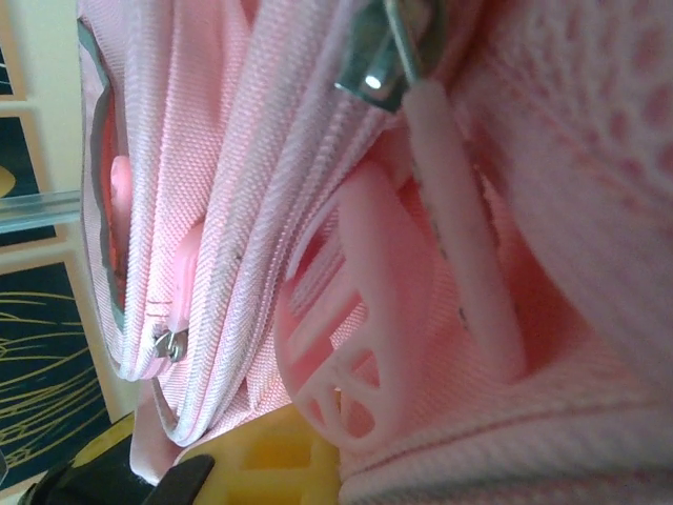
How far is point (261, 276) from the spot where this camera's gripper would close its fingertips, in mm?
36

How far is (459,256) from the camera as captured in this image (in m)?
0.06

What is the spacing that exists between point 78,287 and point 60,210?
0.13 meters

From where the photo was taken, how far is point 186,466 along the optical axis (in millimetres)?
61

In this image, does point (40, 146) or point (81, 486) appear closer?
point (81, 486)

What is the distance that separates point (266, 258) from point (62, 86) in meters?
0.51

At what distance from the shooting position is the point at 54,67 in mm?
434

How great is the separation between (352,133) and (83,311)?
0.75 m

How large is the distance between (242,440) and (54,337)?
738 mm

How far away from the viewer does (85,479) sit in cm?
20.5

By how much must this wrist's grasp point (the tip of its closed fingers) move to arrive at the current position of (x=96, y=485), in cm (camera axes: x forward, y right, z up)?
(11.2, -12.2, -8.0)

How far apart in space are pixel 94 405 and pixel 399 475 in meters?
0.74

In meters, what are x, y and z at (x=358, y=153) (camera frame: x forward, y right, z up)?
(0.076, 0.004, 0.019)

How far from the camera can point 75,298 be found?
68.5cm

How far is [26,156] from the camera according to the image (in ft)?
1.86

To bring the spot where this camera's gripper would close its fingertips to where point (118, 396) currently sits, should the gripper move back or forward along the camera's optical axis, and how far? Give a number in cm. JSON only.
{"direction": "forward", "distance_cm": 57.8}

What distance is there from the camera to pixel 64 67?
438 millimetres

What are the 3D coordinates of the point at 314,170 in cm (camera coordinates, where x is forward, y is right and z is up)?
(8.0, -0.4, 1.7)

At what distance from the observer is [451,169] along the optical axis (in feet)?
0.19

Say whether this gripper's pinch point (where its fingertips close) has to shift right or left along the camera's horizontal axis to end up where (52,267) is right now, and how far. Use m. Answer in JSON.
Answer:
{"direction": "left", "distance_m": 0.474}

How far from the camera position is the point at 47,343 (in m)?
0.65

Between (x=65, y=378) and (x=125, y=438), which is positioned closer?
(x=125, y=438)

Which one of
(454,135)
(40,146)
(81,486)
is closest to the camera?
(454,135)

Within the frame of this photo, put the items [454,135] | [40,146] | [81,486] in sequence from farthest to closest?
1. [40,146]
2. [81,486]
3. [454,135]

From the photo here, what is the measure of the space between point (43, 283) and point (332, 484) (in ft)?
2.55

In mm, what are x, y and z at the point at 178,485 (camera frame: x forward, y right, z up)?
(57, -22, -31)
